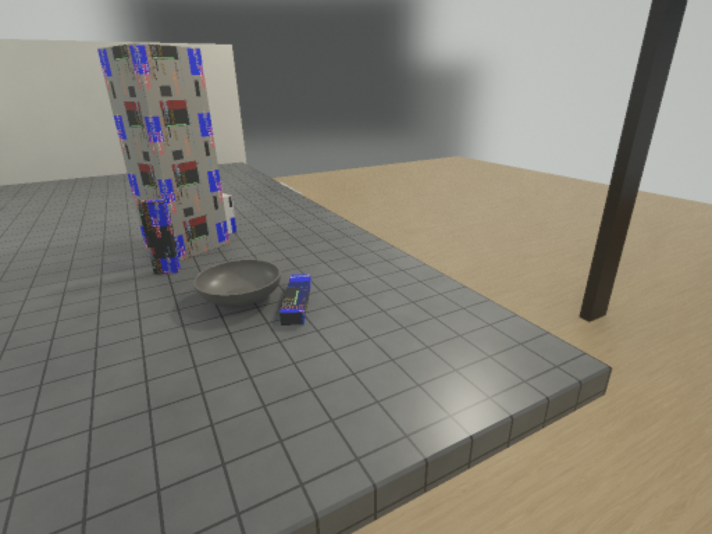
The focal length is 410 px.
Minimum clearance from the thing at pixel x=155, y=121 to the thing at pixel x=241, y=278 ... 10.4 cm
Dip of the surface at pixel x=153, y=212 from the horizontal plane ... 90 degrees
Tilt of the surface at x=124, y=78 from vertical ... 0 degrees
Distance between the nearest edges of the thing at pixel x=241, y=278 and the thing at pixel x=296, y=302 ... 0.9 cm
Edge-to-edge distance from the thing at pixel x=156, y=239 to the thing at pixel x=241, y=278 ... 7.2 cm
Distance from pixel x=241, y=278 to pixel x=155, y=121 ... 20.4 cm
